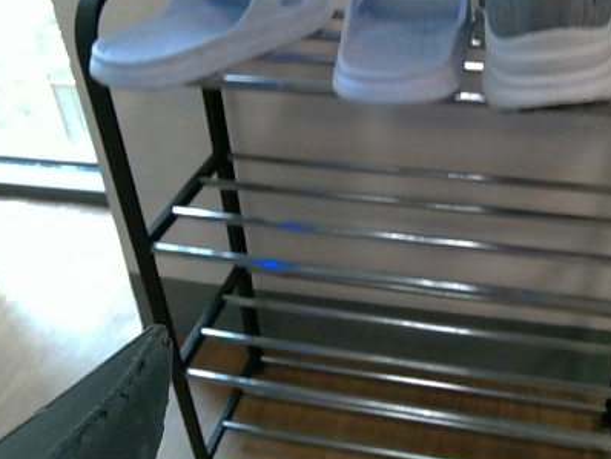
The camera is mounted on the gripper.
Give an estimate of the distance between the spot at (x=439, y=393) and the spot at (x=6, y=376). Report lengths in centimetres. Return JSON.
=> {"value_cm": 78.0}
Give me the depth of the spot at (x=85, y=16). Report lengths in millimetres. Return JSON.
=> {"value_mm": 444}
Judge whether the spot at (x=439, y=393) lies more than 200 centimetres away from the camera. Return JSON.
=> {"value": false}
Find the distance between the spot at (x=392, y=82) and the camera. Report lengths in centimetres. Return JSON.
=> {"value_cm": 36.3}
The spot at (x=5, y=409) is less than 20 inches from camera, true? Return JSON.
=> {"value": false}
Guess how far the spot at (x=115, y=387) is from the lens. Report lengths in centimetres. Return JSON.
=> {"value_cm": 8.6}
